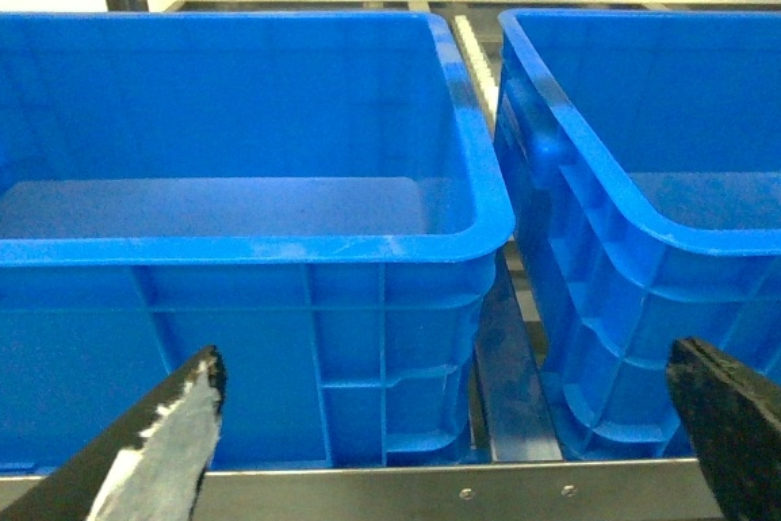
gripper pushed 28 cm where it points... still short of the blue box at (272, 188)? Yes.
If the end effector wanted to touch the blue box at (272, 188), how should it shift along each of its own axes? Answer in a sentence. It's 12.9 cm to the left, 14.8 cm down and 39.6 cm forward.
